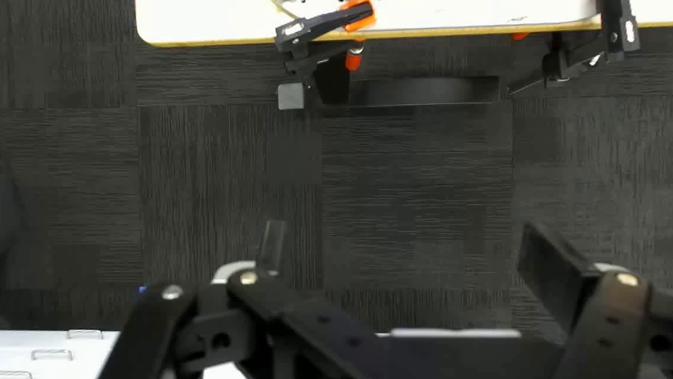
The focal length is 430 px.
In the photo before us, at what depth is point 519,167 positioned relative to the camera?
146.9 cm

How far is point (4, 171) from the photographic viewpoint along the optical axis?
151.0cm

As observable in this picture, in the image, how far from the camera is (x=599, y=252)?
4.840 ft

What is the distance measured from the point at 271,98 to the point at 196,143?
0.304 m

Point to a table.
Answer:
[446, 16]

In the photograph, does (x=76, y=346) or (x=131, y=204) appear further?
(x=131, y=204)

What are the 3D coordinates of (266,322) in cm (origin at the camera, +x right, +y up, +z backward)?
(-1.6, -3.0, -9.7)

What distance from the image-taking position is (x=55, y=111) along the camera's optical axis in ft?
4.912

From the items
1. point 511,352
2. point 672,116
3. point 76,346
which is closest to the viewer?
point 511,352

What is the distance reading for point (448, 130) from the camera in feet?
4.819

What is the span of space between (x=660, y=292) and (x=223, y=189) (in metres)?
1.457

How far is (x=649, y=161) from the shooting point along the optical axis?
1460 millimetres

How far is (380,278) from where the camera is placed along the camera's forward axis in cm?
149.6

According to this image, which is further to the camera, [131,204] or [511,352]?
[131,204]

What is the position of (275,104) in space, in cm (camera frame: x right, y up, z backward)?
(-20.8, 29.0, -147.8)

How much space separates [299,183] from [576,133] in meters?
0.938

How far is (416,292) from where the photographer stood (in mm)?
1495

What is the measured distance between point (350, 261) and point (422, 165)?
411 mm
